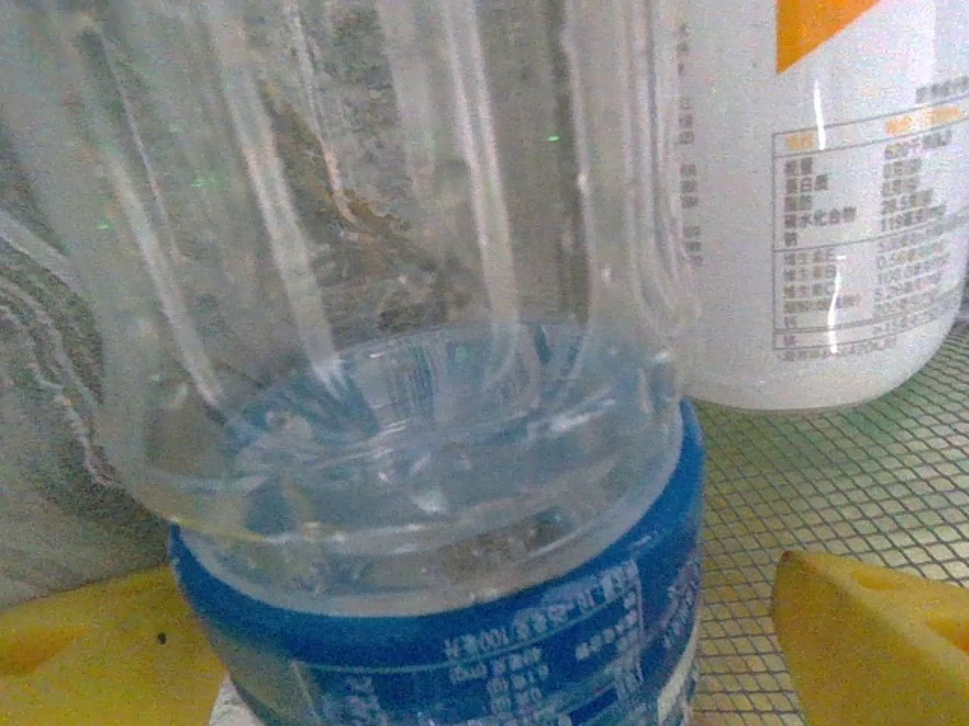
Input: To place a caption next to the orange label at x=807, y=26 inside the gap between the orange label at x=807, y=26 and the gripper, should it sit to the right or left of the orange label at x=807, y=26?
Output: left
Input: Which direction, right or left in the image, do you nudge the orange label at x=807, y=26 to move it nearer the blue label at x=454, y=636?
Output: left
Input: Suppose the image is mirrored top-to-bottom; is the blue label at x=454, y=636 then positioned lower in it than the orange label at x=807, y=26?
Output: no
Input: If the two objects were slid sideways until they lined up along the camera's line of sight, which would block the other from view, the blue label at x=454, y=636 or the orange label at x=807, y=26?
Output: the blue label
